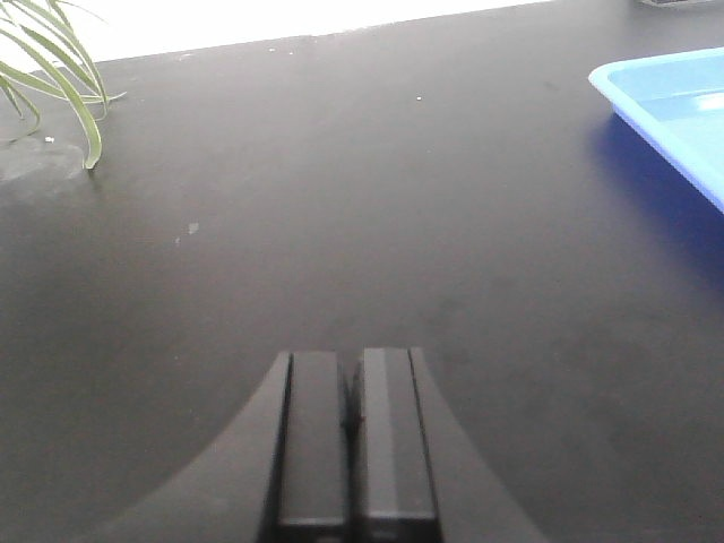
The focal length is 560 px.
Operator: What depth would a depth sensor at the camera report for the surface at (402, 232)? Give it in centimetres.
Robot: 36.6 centimetres
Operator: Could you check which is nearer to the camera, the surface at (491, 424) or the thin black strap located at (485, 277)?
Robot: Not in this picture
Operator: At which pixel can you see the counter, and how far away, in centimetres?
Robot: (341, 204), 40.6 centimetres
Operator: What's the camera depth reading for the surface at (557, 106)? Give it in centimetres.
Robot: 48.6 centimetres
